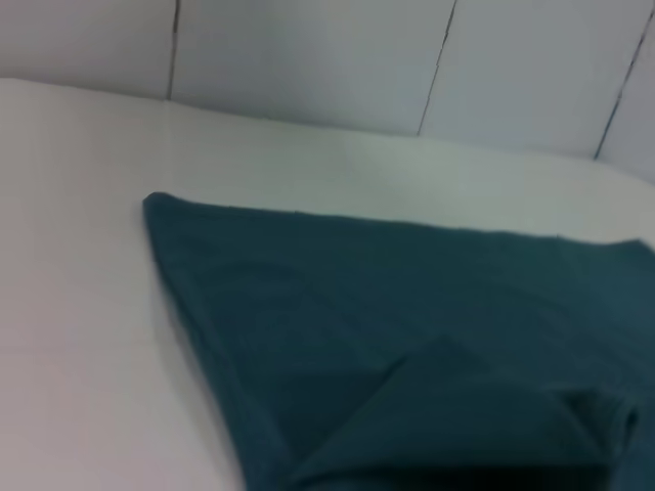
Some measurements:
I need to know which of pixel (427,338) and pixel (387,64) is farther from the camera. -> pixel (387,64)
Tell me: pixel (566,103) or pixel (351,51), which is nearer the camera? -> pixel (351,51)
Which is at less depth: pixel (399,295) or pixel (255,199)? -> pixel (399,295)
What is the distance between the camera and pixel (92,272)? Roughly is fine. Spell it out. -> four hundred seven millimetres
